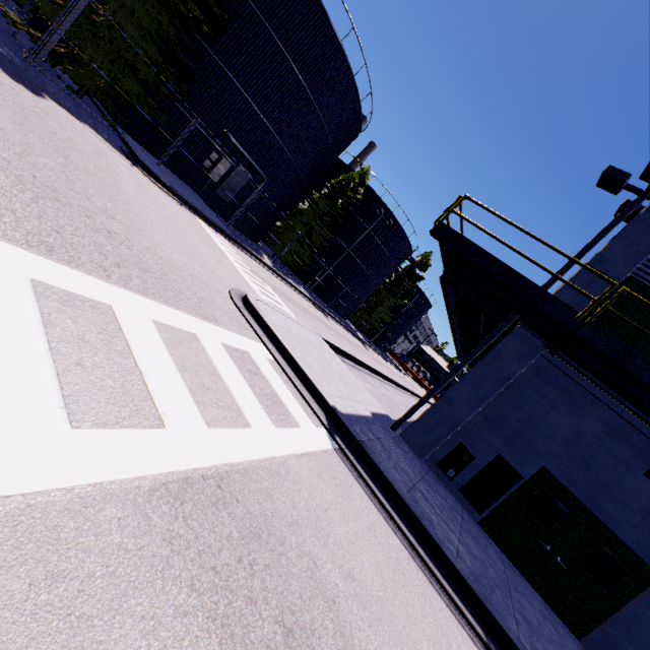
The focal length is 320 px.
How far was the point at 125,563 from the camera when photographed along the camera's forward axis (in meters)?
1.97

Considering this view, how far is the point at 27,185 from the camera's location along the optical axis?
15.4 feet

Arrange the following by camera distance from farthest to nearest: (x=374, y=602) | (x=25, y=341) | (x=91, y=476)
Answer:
(x=374, y=602)
(x=25, y=341)
(x=91, y=476)

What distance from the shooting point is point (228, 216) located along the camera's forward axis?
70.8ft

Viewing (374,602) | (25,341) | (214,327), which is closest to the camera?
(25,341)

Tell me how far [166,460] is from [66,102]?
47.8 ft

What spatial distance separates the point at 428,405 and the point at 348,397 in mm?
39237

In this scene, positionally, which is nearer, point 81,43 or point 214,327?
point 214,327

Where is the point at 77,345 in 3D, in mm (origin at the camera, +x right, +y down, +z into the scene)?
(-2316, 195, 3043)

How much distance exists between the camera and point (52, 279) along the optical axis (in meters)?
3.50

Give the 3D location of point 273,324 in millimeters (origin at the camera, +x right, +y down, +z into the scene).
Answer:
(-1362, -13, 8633)

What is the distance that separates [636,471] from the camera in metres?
7.98

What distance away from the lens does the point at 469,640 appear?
4.41m

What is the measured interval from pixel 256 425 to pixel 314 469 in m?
1.12

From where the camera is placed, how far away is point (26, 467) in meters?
1.96

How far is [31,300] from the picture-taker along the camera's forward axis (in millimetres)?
3043

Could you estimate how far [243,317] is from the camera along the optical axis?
26.2 feet

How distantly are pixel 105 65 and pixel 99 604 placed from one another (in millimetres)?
17796

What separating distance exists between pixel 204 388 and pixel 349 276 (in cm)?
3401

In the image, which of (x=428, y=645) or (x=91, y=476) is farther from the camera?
(x=428, y=645)

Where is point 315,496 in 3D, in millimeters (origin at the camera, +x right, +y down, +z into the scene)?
(-125, 2219, 4215)

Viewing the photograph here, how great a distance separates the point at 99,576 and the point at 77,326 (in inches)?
91.5
